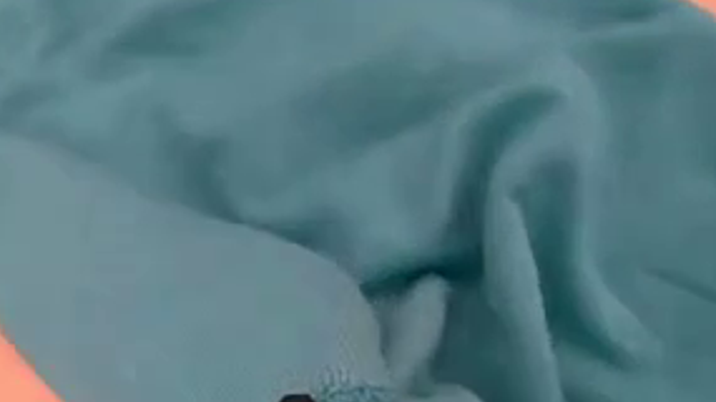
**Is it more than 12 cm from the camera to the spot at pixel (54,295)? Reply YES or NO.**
YES

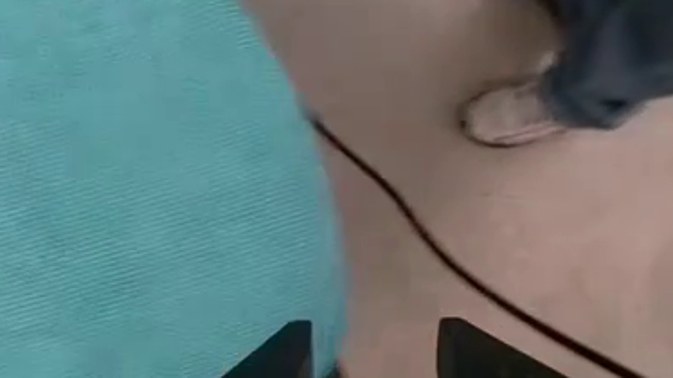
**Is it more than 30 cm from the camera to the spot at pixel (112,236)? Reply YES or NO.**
NO

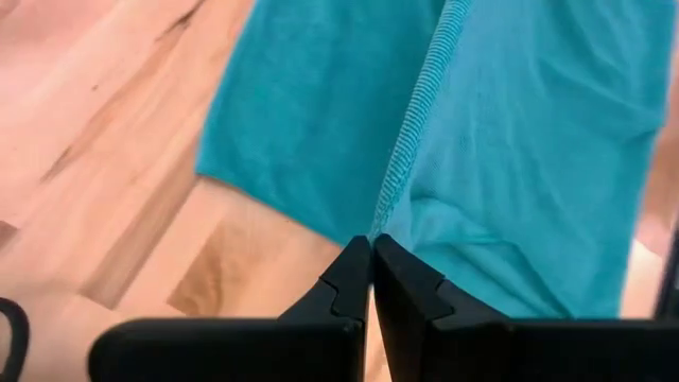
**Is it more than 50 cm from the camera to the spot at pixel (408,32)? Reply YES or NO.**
NO

